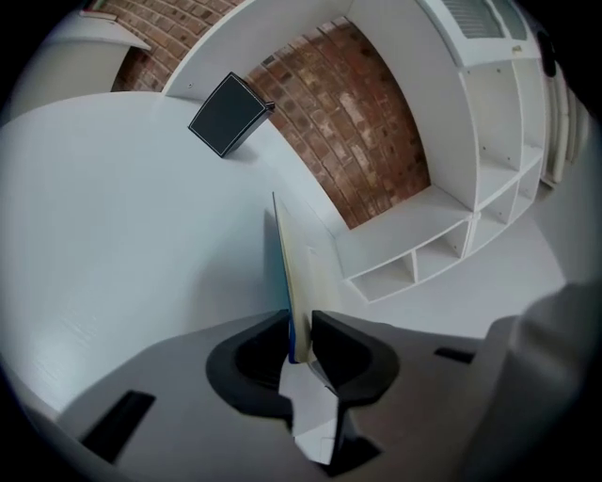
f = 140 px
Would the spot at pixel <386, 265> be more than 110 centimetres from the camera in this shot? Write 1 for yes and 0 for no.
0
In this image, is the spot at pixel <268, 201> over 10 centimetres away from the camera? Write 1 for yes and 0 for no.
1
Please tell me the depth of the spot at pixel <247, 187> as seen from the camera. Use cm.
24.8 centimetres
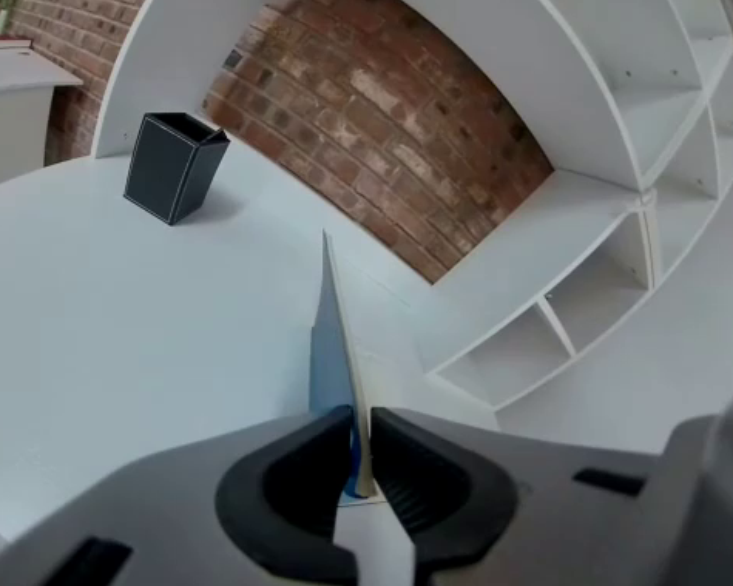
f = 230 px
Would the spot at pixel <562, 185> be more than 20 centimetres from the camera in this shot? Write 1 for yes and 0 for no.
1
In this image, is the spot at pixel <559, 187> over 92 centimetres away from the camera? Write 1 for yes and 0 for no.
0
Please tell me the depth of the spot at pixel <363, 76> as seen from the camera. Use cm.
39.6 centimetres
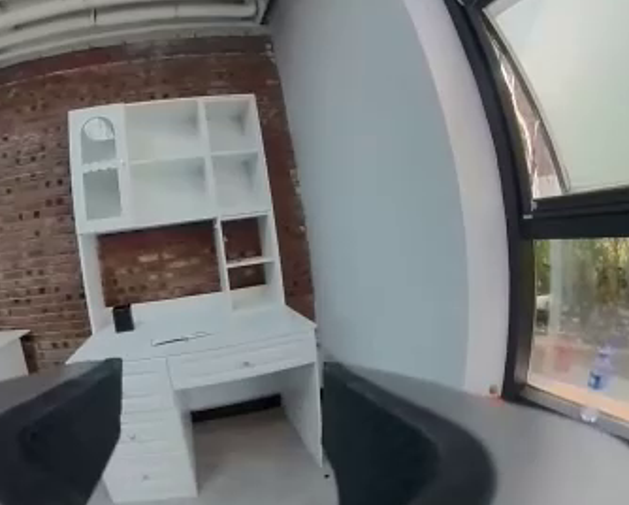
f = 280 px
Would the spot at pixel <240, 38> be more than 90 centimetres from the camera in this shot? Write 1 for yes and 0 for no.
1
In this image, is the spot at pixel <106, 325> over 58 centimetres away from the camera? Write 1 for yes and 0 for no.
1
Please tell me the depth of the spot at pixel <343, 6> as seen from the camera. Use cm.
105.3 centimetres
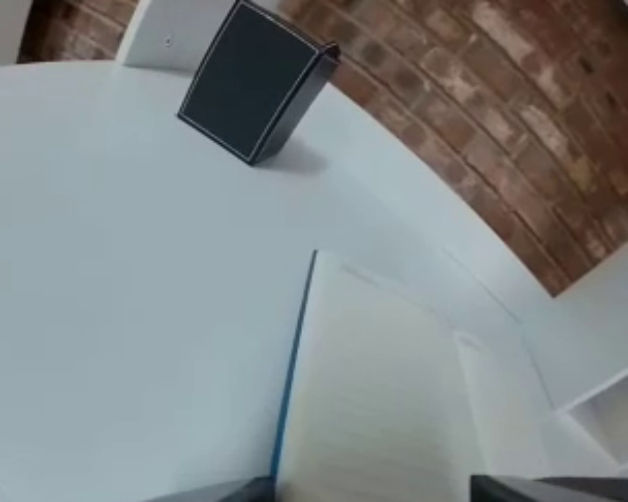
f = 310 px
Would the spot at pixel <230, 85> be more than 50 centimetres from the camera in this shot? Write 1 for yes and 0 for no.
0
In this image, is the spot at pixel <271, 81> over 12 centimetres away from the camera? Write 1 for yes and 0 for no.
1
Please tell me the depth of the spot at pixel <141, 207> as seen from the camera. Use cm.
18.2 centimetres
